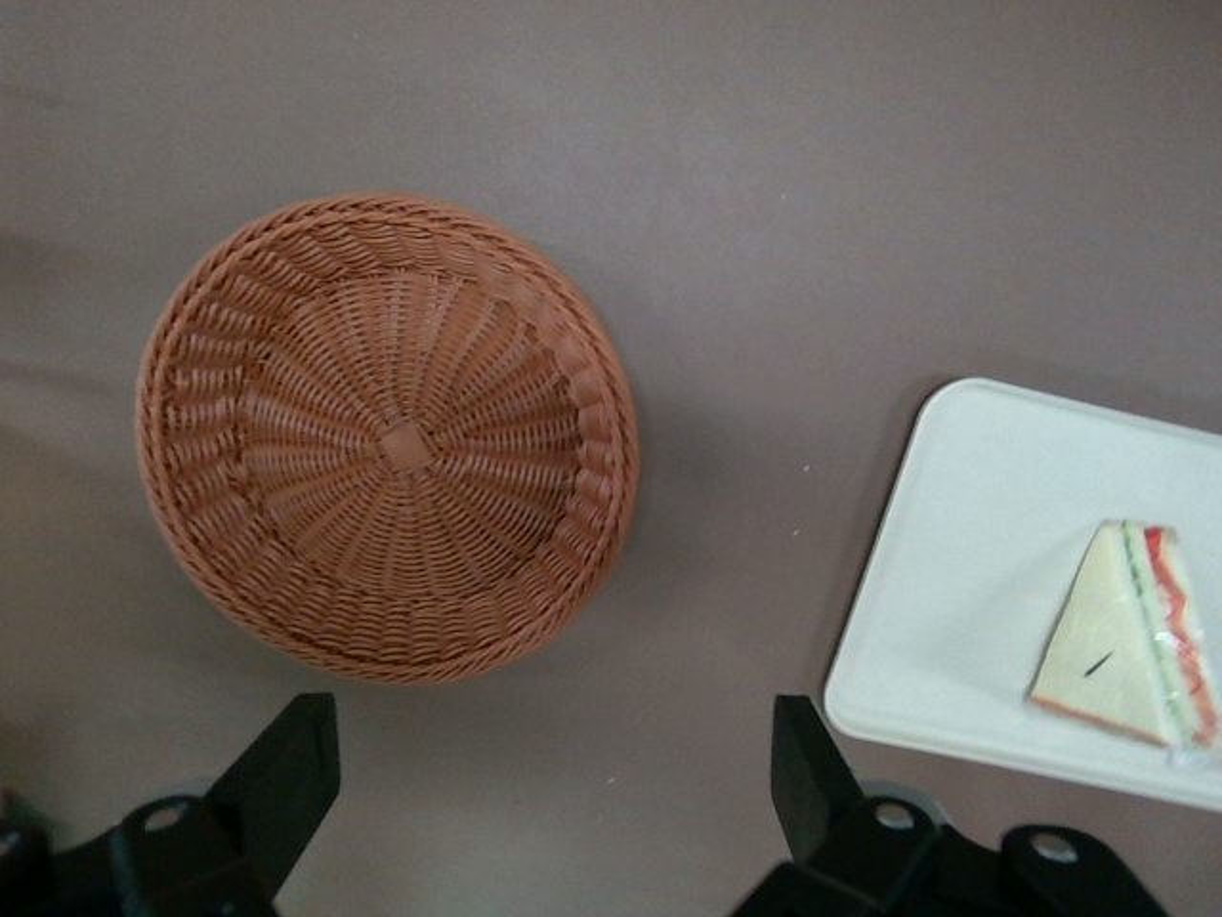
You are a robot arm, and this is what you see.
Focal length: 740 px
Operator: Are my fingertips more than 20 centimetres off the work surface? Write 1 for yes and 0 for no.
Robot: 1.
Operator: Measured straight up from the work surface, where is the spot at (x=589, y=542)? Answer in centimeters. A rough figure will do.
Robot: 5
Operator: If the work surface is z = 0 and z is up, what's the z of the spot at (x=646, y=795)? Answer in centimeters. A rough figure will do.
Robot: 0
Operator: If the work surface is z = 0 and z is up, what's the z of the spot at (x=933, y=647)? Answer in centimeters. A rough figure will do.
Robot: 0
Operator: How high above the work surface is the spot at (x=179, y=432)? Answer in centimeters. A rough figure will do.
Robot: 4
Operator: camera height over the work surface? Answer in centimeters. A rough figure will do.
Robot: 47
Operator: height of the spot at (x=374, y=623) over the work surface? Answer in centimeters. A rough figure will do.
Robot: 3
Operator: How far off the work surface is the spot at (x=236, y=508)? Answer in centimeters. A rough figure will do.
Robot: 2
